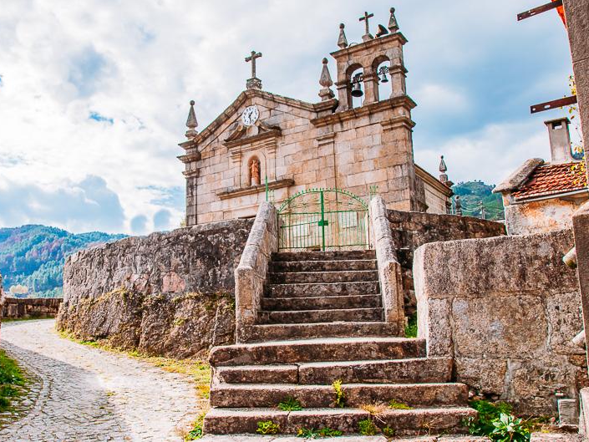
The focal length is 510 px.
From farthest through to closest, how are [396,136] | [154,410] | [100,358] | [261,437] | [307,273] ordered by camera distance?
[396,136] > [100,358] > [307,273] > [154,410] > [261,437]

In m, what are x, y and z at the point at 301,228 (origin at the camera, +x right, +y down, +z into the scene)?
(0.17, 0.19, 12.89)

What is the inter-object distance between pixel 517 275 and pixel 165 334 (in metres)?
6.60

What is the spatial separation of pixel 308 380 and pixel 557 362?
2.17m

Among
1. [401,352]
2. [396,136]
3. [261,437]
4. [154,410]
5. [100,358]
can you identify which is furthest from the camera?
[396,136]

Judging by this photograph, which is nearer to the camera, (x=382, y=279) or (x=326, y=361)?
(x=326, y=361)

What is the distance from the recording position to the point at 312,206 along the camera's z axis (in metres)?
13.7

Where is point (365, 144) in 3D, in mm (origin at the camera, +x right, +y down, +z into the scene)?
(1877, -2009, 13548)

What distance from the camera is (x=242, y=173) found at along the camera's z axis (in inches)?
616

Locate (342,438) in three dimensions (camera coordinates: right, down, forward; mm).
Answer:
(384, 1749, 4136)

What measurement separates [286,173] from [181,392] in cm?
876

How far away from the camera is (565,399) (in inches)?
165

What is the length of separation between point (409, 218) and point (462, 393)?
4.47 meters

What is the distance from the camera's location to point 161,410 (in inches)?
236

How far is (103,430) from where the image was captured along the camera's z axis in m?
5.25

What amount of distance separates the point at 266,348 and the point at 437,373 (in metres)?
1.67

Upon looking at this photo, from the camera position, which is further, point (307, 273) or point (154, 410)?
point (307, 273)

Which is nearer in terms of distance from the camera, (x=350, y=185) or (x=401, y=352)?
(x=401, y=352)

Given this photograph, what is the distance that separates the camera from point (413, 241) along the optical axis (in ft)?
27.9

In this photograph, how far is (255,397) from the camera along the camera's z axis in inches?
183

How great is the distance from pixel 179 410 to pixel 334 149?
9382 mm

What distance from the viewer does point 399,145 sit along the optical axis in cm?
1306

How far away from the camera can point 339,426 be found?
14.0 ft
